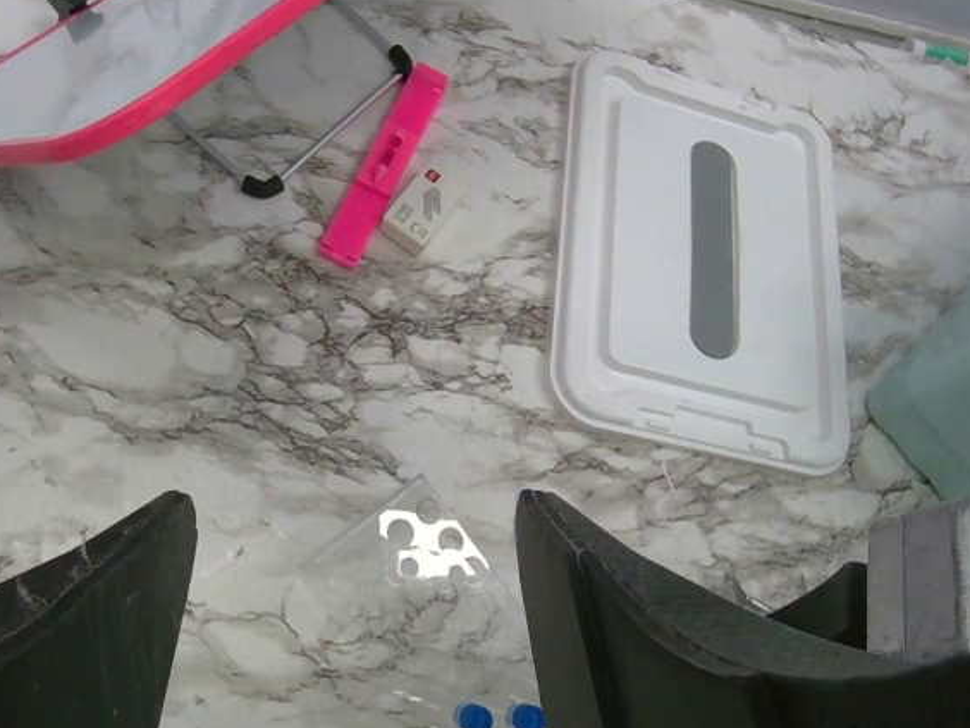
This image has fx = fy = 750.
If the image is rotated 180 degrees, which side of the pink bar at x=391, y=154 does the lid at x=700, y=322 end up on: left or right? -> left
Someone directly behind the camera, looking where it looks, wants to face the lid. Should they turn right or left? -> right
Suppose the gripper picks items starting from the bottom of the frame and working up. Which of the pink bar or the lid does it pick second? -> the pink bar
